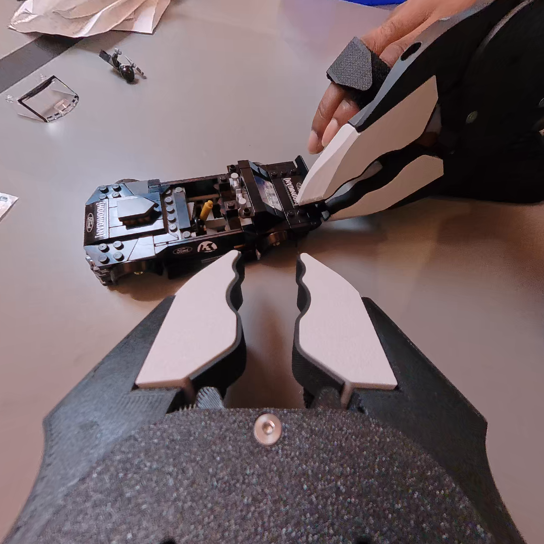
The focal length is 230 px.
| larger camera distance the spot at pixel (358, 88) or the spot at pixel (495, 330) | spot at pixel (495, 330) |
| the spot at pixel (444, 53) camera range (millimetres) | 106 |
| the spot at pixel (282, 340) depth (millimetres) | 151 |
